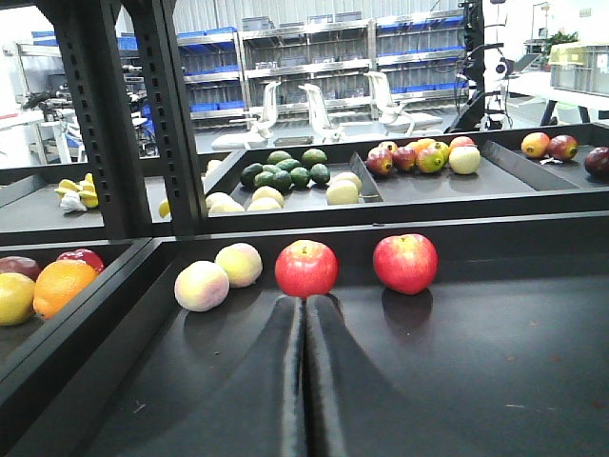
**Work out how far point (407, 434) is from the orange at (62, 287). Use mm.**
It comes to 767 mm.

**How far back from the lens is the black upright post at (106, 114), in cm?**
It's roughly 84.9 cm from the lens.

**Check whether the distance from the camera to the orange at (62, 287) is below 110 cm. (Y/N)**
Y

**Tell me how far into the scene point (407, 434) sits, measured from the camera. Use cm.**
Approximately 6.3 cm.

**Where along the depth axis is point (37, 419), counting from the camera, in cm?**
The camera is 50.8 cm from point (37, 419).

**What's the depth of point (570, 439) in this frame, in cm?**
44.0 cm from the camera.

